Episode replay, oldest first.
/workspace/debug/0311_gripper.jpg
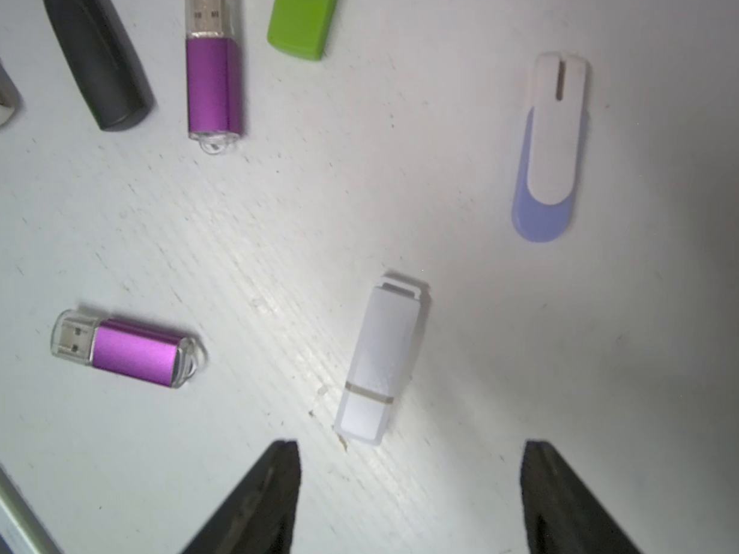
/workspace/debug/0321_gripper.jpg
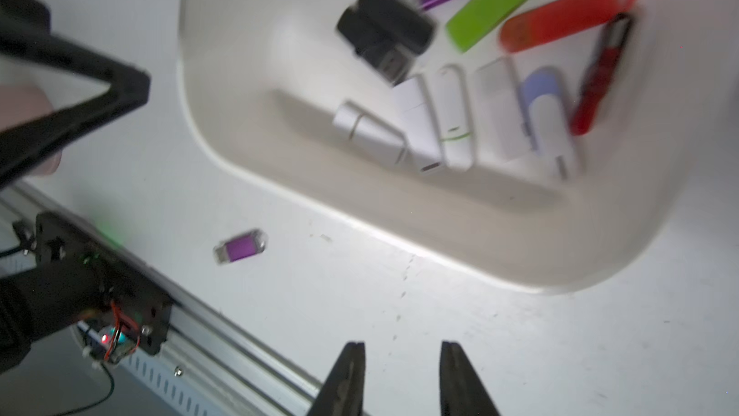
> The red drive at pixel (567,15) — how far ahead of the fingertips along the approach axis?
0.117 metres
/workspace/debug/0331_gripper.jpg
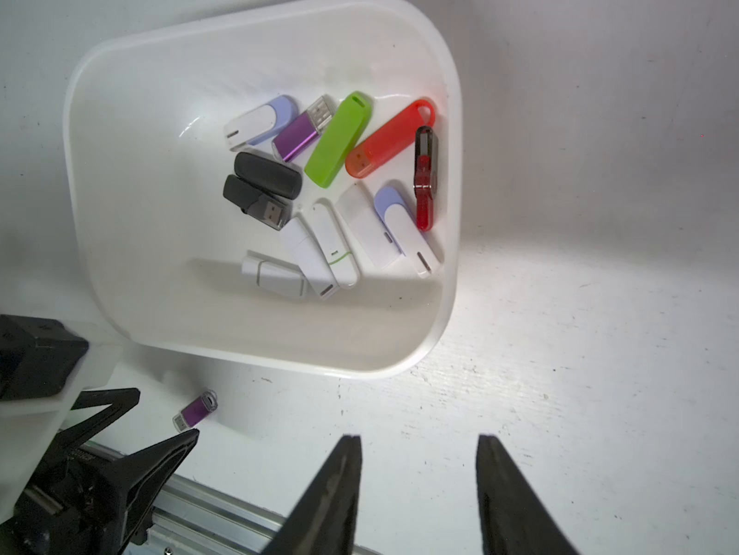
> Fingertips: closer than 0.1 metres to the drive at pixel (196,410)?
no
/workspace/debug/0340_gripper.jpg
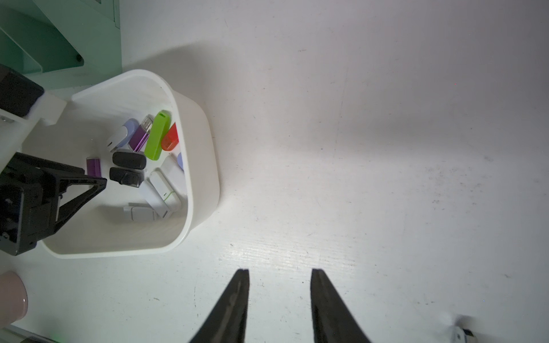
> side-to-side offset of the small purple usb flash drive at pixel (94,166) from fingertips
left: 0.261 metres
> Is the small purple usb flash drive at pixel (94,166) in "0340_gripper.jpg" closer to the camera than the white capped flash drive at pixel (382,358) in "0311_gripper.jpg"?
no
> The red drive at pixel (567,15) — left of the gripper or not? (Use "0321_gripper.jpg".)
no
